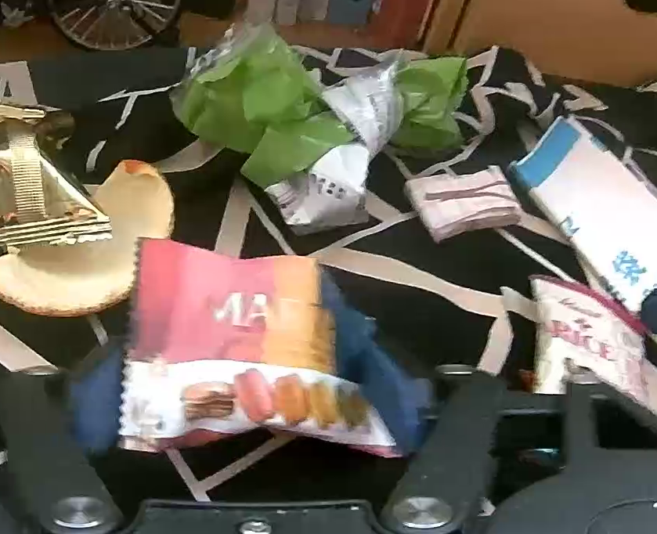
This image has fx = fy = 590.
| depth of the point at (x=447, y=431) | 8.4 centimeters |
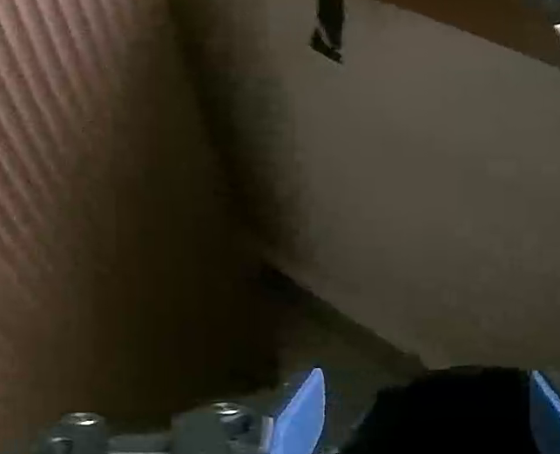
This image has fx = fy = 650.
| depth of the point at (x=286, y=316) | 88.0 centimeters |
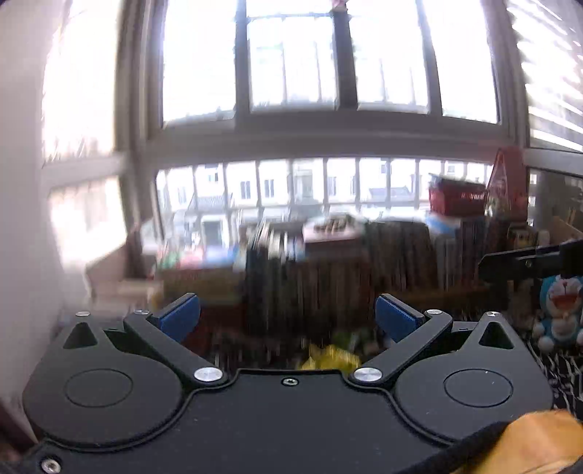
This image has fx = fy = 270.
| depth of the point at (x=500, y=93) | 71.0 centimeters |
